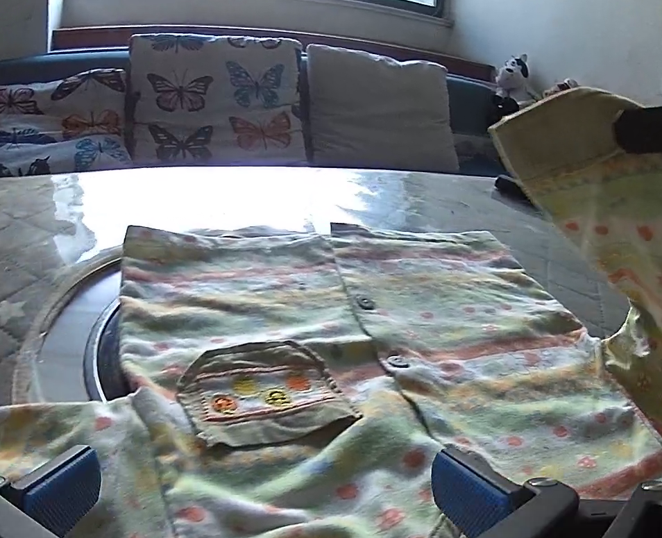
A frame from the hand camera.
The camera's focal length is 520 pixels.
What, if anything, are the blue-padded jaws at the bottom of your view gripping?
Nothing visible between them
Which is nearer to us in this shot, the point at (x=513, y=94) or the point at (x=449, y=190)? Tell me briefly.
The point at (x=449, y=190) sits closer.
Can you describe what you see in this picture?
A pastel striped shirt with buttons and a pocket is spread on a table, with its sleeve raised at the right, and cushions, some with butterfly prints, sit on a seat behind it.
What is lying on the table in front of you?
A striped, patterned shirt
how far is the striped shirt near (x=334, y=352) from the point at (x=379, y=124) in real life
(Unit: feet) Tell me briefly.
It's about 5.7 ft.
